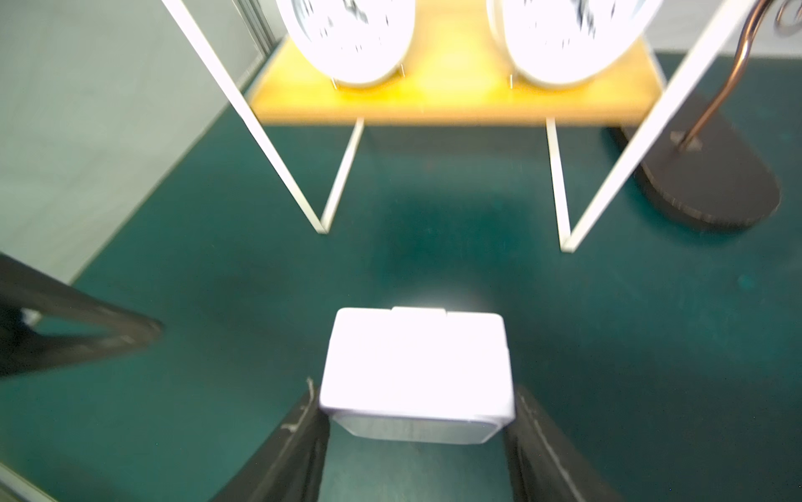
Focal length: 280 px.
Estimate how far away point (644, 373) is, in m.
0.247
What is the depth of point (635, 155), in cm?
19.4
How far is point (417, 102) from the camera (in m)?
0.201
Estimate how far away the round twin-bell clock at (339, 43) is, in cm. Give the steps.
Real span ≈ 7.4 cm
Endpoints: (295, 43), (409, 43)
Apparent span = 409 - 295 = 114 px
Distance from the camera = focal length * real span / apparent span = 280 * 7.4 / 114 = 18.2 cm
